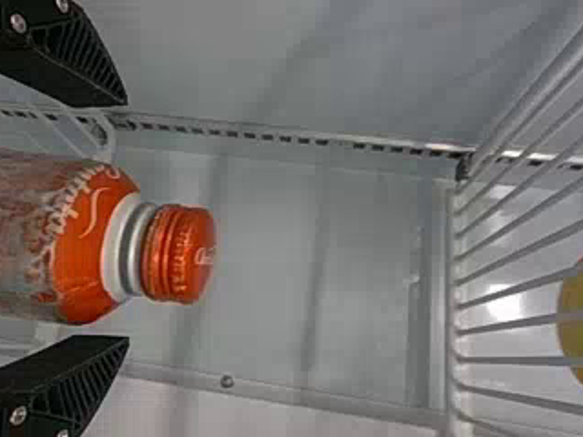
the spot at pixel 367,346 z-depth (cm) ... 30
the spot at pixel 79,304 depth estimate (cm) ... 13
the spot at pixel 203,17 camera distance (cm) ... 20
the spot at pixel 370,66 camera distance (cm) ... 22
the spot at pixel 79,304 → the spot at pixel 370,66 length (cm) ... 19
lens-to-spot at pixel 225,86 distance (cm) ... 26
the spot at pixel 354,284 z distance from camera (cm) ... 31
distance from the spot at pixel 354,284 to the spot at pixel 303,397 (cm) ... 9
